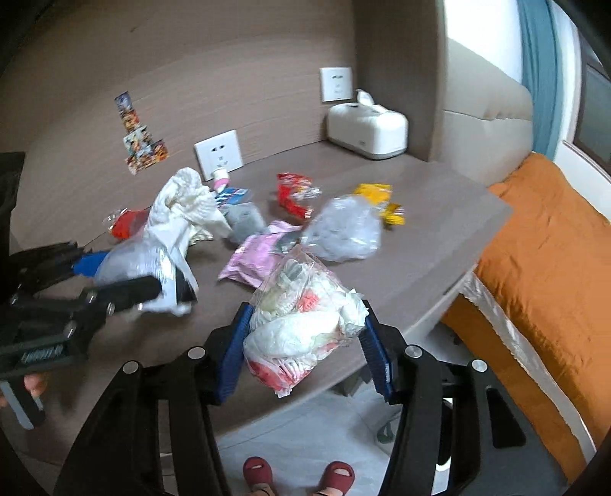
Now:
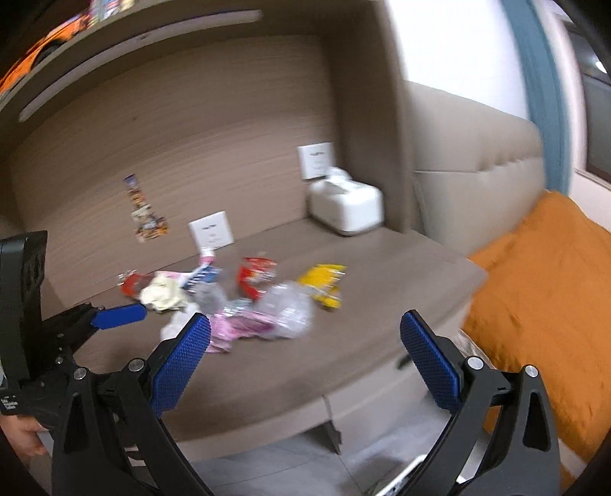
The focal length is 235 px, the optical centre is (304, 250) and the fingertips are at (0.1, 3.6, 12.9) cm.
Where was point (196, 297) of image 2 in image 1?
[232, 221]
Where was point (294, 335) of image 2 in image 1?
[367, 255]
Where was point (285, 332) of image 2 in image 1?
[357, 253]
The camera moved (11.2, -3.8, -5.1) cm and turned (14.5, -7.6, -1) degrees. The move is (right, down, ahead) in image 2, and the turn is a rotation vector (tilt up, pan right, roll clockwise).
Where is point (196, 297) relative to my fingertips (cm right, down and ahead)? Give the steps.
In image 1: (232, 221)
Lens distortion: too large to triangulate
Depth by eye ~ 32.3 cm
Right of the camera ~ -16.2 cm
Down from the camera ~ 7.1 cm
From the fingertips = (right, down, depth) - fingertips = (-16.2, 7.1, 32.3) - (0.1, 3.6, 12.9) = (-16.3, 3.5, 19.4) cm
Is that point where the fingertips would close? no
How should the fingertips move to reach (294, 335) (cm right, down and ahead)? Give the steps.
In image 1: (367, 255)
Lens distortion: small
Without the rotation = (367, 255) rotated by (-14.5, 7.6, 1) degrees = (405, 319)
Shift in x = 405 - 294 = 111 px
Pixels from centre = 405 - 304 = 101 px
Depth = (focal length * move right - pixels from centre * move ahead) / shift = (235 * 11.2 - 101 * (-5.1)) / 111 = (2632 - (-515.1)) / 111 = 3147.1 / 111 = 28.4 cm
Right of the camera ~ -1.2 cm
Down from the camera ~ 10.7 cm
From the fingertips = (right, down, depth) - fingertips = (-1.2, 10.7, 28.4) - (0.1, 3.6, 12.9) = (-1.3, 7.1, 15.5) cm
Is that point where the fingertips would close? no
